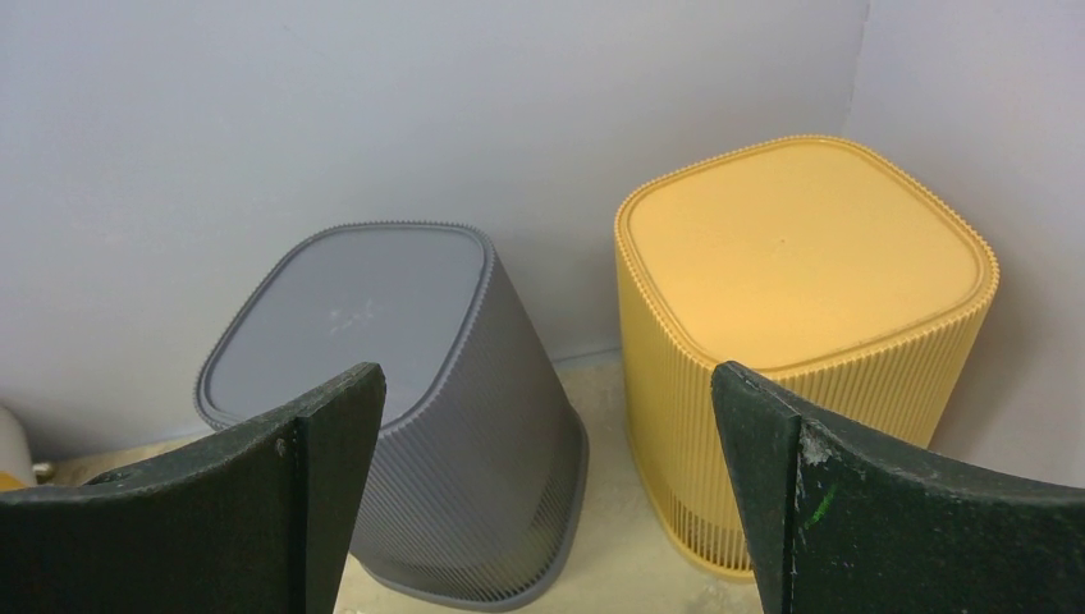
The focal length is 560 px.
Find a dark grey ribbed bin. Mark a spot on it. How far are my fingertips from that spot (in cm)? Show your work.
Where the fingertips would meet: pixel (547, 373), depth: about 15.0 cm
Dark grey ribbed bin: pixel (389, 293), depth: about 40.5 cm
Ahead = object depth - fingertip depth = 40.5 - 15.0 = 25.5 cm
Right of the fingertips: about -11.8 cm
Down from the fingertips: about -3.1 cm
Straight-line distance = sqrt(ahead^2 + right^2 + down^2) = sqrt(25.5^2 + (-11.8)^2 + (-3.1)^2) = 28.3 cm
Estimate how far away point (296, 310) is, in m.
0.414
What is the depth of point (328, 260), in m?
0.446
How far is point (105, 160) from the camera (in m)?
0.481
